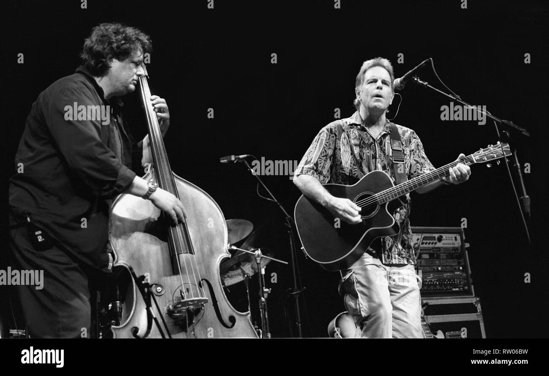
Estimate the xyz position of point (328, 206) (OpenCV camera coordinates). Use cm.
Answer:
(31, 11, 301)

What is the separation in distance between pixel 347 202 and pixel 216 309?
0.96m

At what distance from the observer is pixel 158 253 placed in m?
2.52

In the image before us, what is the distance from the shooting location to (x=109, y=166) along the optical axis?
8.07ft

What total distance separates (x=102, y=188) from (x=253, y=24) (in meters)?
1.50

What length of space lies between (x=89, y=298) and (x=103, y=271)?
0.14m

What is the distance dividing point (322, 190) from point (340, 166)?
0.65ft

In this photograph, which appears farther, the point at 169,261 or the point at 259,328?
the point at 259,328

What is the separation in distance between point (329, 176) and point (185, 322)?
121 centimetres

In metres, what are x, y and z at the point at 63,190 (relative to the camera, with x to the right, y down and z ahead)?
(-1.01, 0.01, 2.51)

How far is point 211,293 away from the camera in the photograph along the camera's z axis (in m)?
2.55

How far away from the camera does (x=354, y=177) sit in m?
3.08

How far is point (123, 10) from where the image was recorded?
3172mm

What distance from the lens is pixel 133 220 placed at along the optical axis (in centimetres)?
255

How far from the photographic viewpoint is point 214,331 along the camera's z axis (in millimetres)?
2523

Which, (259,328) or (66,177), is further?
(259,328)

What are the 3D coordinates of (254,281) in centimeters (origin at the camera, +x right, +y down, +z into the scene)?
(-12, 55, 310)

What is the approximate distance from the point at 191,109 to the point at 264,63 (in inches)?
22.0

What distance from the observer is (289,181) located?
328 cm
